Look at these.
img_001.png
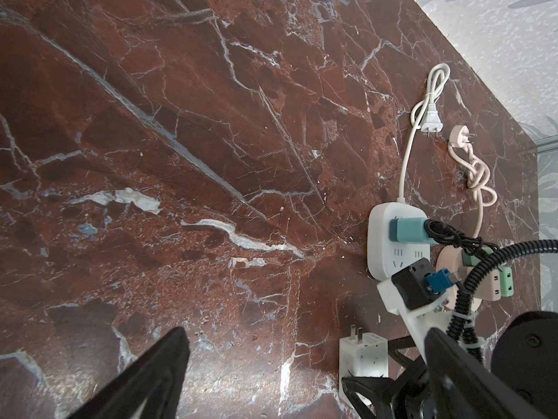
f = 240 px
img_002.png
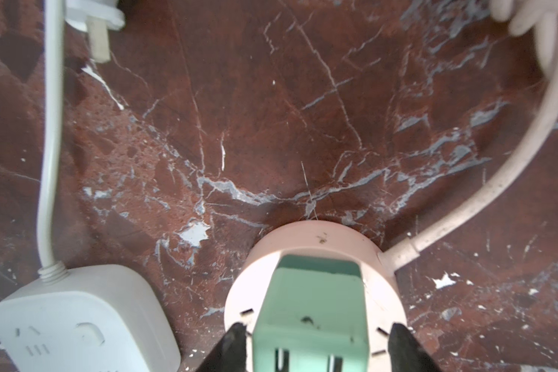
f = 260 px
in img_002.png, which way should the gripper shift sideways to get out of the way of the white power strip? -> right
